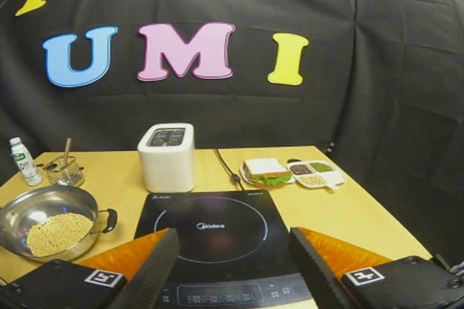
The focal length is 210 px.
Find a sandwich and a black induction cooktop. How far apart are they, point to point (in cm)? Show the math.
Sandwich: pixel (264, 170), depth ≈ 54.5 cm
Black induction cooktop: pixel (233, 274), depth ≈ 26.6 cm
Difference across the image ≈ 17.8 cm
Depth difference = 54.5 − 26.6 = 27.9 cm
Distance = √(difference across the image² + depth difference²) = √(17.8² + 27.9²) = 33.1 cm
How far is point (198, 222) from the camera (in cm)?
37.3
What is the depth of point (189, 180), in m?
0.506
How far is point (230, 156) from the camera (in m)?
0.716
